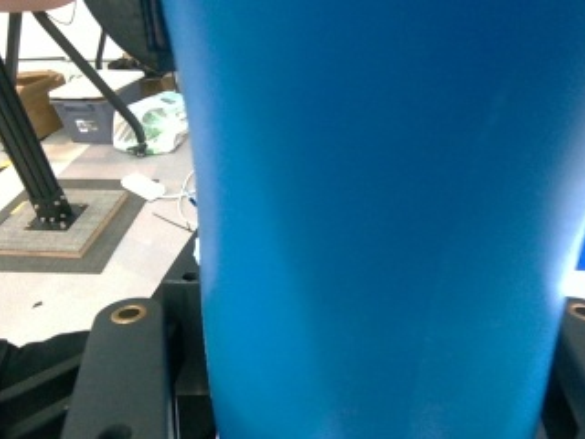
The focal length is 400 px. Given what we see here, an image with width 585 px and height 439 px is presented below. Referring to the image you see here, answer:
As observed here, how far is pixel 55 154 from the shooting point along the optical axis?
2.38 m

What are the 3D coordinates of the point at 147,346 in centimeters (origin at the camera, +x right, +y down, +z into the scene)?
(-2.4, 2.1, 6.7)

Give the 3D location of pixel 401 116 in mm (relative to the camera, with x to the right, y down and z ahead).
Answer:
(10, -10, 38)

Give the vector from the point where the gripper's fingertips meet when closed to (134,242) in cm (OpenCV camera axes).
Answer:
(-65.8, 8.7, 152.4)

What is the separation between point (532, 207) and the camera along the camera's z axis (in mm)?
42

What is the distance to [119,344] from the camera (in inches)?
2.65

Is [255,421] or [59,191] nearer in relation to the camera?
[255,421]

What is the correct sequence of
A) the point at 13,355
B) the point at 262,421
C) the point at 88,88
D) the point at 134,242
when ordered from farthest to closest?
the point at 88,88 → the point at 134,242 → the point at 13,355 → the point at 262,421

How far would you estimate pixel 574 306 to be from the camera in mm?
75

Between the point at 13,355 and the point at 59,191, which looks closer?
the point at 13,355

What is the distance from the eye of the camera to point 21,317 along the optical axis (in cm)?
132.3

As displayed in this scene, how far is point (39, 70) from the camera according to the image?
3.11 metres

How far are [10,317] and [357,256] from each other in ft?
5.33

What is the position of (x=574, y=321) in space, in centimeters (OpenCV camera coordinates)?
(5.1, 1.8, 7.1)

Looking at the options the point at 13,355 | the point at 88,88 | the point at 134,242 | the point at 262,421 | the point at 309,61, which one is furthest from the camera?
the point at 88,88

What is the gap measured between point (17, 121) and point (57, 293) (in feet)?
2.21

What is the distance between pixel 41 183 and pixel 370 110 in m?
1.92

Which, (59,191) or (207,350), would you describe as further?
(59,191)

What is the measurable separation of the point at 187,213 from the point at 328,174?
1.82 meters

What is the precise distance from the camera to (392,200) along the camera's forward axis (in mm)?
41

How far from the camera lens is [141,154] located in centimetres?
233.8

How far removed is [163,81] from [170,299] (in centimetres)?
342.9

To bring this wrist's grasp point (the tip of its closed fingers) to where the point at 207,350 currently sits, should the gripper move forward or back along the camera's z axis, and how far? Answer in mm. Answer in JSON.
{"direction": "back", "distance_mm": 43}

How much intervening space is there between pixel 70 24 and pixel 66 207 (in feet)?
7.37

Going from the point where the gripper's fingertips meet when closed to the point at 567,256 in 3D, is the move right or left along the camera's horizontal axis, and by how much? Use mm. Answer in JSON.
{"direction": "right", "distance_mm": 24}

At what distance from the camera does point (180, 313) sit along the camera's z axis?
8.0 cm

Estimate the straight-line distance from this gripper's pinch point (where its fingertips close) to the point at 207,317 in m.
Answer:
0.05
